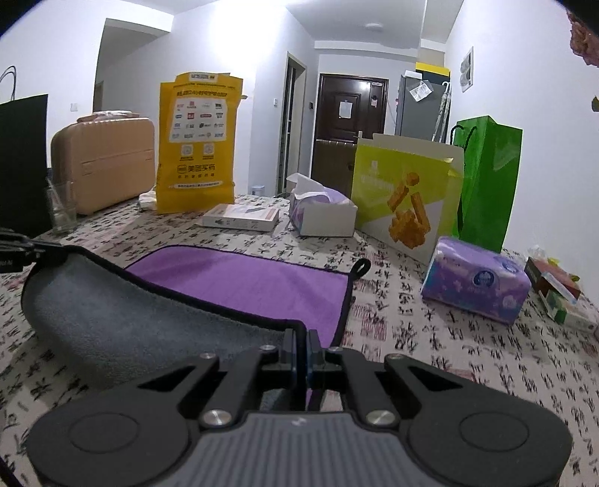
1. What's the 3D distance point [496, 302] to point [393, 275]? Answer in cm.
Around 15.1 cm
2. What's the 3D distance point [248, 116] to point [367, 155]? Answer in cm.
Around 258.6 cm
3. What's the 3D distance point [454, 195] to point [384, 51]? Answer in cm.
Around 460.4 cm
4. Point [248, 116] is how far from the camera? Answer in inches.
Around 100.3 in
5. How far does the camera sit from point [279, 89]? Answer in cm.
Around 294.4 cm
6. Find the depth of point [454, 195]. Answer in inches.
Around 14.5 in
